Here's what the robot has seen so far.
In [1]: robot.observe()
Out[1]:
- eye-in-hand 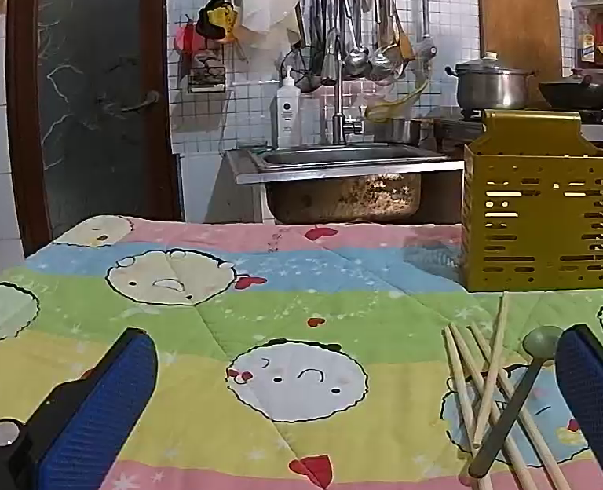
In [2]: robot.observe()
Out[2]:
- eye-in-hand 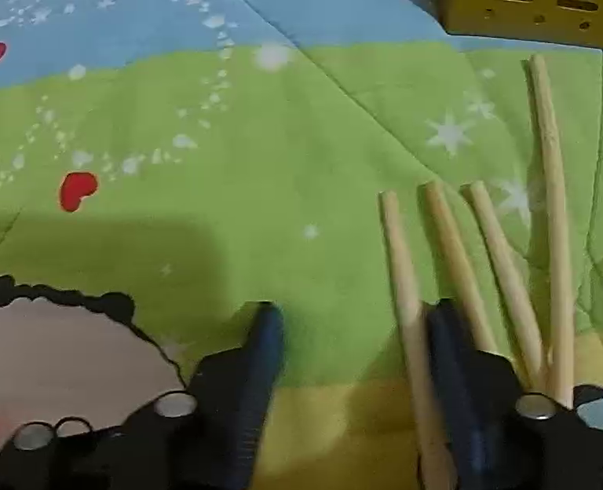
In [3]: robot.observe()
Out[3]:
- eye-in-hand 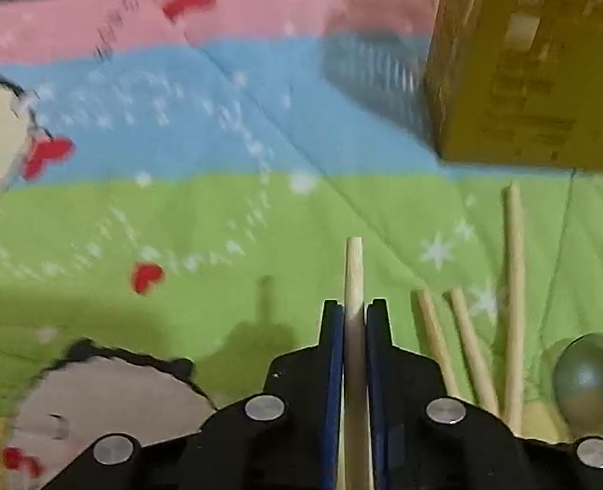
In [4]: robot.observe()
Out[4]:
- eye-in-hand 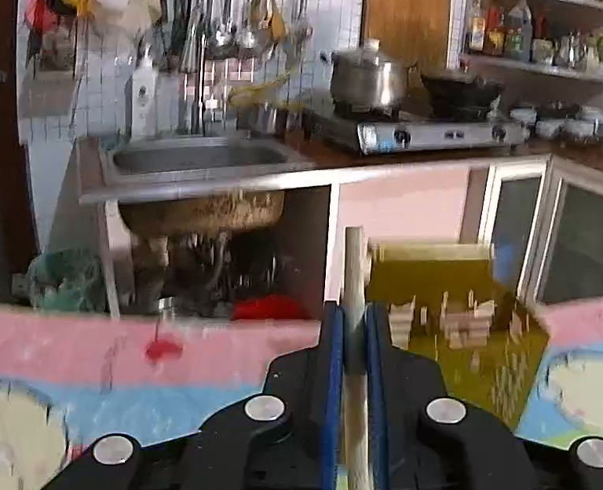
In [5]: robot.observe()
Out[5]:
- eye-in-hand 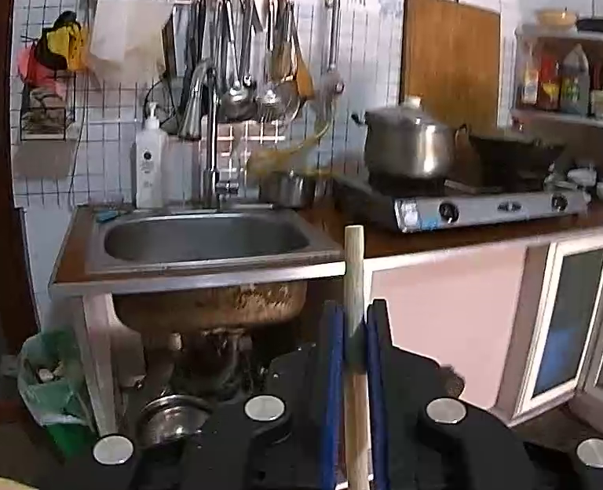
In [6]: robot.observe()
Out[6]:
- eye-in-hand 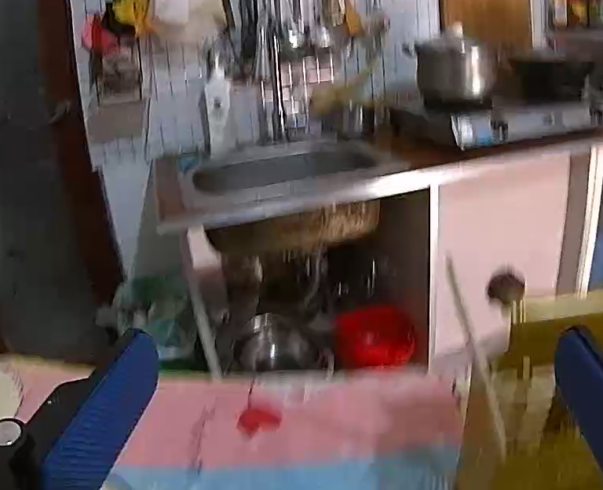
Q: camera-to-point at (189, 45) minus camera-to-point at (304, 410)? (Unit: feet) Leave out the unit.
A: 3.0
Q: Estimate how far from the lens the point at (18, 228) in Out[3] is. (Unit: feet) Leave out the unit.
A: 0.7
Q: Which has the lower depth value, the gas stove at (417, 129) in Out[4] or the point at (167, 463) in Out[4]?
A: point at (167, 463) in Out[4]
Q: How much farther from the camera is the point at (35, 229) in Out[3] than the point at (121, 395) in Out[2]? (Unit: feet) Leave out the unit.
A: 0.3
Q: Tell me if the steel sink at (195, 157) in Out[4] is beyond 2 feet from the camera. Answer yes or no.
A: yes
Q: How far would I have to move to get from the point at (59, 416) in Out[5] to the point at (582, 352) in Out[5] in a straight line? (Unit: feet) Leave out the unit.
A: 5.2
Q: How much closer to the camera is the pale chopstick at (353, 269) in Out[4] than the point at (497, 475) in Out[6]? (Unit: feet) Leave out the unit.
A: 0.3
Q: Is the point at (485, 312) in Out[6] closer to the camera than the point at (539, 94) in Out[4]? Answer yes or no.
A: yes
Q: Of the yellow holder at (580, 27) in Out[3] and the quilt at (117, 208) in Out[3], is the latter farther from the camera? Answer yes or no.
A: yes
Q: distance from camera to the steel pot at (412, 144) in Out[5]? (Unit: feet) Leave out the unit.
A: 3.8
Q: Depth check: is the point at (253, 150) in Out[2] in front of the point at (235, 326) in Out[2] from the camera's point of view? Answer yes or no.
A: no
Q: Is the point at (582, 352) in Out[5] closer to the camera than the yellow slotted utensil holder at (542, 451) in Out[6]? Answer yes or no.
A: no
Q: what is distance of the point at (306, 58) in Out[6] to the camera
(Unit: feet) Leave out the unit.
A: 4.6
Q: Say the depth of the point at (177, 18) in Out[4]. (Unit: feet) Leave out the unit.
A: 4.4
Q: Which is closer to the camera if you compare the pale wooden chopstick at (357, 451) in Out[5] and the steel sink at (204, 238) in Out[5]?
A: pale wooden chopstick
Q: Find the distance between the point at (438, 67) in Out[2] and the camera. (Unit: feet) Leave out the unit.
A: 0.5
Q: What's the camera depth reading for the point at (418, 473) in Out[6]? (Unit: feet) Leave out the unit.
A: 1.1
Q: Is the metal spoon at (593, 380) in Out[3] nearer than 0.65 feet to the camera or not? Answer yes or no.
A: yes
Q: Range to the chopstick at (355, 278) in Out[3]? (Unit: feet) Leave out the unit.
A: 0.4
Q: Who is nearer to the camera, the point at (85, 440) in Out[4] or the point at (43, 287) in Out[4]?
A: point at (85, 440) in Out[4]
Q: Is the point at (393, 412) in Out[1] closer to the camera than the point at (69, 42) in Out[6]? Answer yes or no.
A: yes
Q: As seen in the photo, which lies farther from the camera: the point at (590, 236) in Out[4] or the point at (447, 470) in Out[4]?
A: point at (590, 236) in Out[4]
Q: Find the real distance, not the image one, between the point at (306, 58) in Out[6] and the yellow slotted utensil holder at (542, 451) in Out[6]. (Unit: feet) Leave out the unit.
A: 4.5
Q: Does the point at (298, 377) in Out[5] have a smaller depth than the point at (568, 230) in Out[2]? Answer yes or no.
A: yes
